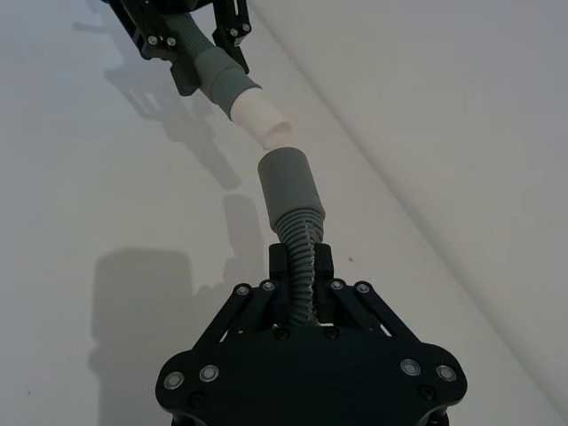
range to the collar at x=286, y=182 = 0.180 metres
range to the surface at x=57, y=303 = 0.208 metres
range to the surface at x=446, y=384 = 0.102 metres
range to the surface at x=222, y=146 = 0.360 metres
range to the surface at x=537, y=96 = 0.428 metres
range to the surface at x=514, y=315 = 0.481 metres
